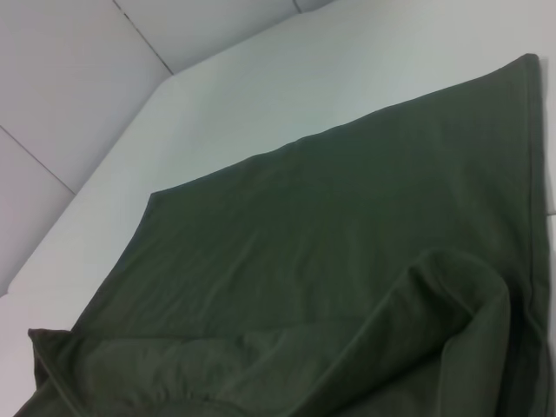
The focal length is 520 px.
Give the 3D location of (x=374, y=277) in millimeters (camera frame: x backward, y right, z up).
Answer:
(-406, 71, -52)

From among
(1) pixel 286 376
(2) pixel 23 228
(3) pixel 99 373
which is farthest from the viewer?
(2) pixel 23 228

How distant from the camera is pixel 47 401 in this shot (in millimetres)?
522

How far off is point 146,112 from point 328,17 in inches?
17.58

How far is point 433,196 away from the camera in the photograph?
1.417 ft

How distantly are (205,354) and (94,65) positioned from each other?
31.69 inches

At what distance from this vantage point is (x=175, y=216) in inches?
26.98

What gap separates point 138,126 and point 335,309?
78.8cm

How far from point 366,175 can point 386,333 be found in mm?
216

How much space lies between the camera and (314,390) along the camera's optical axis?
12.50 inches

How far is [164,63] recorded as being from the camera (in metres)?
1.19

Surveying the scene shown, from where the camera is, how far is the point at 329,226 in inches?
19.03

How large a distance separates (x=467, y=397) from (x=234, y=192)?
0.41 metres

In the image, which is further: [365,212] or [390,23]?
[390,23]

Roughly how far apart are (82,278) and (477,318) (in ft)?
1.88

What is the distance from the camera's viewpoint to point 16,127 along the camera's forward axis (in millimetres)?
948

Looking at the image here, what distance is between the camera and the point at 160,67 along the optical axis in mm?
1199

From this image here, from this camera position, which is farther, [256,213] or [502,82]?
[256,213]

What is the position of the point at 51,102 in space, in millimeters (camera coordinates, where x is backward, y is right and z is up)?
(-1000, -436, 202)

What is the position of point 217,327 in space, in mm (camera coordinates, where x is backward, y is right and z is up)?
(-477, -59, -107)

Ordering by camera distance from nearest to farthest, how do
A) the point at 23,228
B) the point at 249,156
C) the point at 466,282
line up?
the point at 466,282
the point at 249,156
the point at 23,228

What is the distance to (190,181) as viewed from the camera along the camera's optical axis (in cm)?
73.7

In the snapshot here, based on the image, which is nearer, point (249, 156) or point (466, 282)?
point (466, 282)
